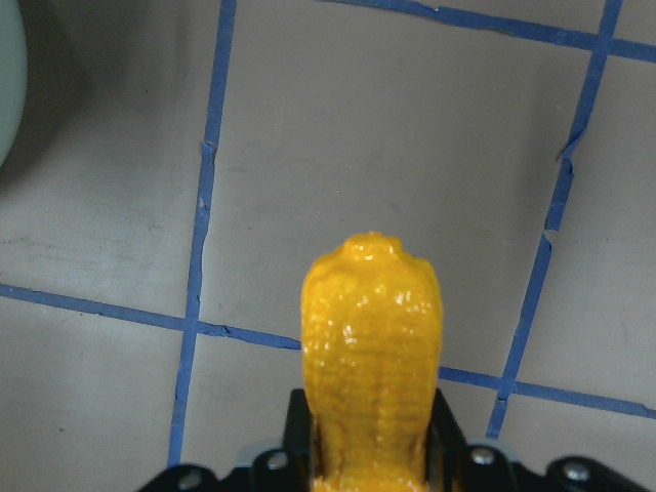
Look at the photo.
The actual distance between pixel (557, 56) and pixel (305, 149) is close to 16.8 cm.
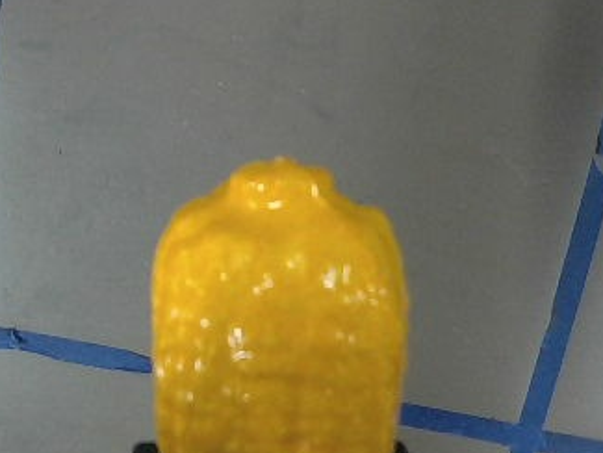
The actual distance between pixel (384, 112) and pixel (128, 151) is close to 9.7 cm.
